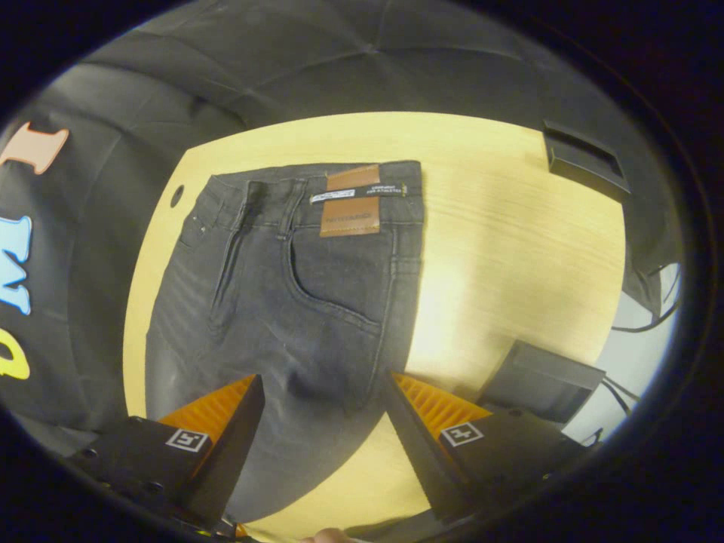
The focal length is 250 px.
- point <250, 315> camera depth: 18 centimetres
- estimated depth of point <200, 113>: 45 centimetres
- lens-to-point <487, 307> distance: 13 centimetres
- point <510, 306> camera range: 13 centimetres
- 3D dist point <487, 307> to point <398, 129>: 19 centimetres
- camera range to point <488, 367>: 12 centimetres
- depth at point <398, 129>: 19 centimetres
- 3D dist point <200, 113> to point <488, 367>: 90 centimetres
